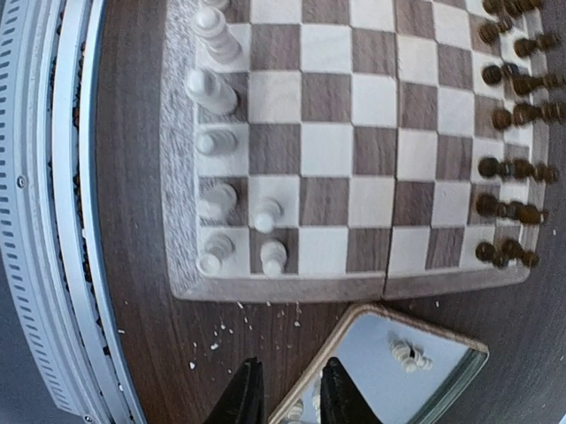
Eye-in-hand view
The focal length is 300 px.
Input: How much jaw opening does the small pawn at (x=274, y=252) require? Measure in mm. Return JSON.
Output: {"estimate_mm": 15}
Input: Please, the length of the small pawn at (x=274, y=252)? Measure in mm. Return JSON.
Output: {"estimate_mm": 22}
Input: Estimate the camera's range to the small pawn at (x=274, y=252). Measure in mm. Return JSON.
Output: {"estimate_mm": 173}
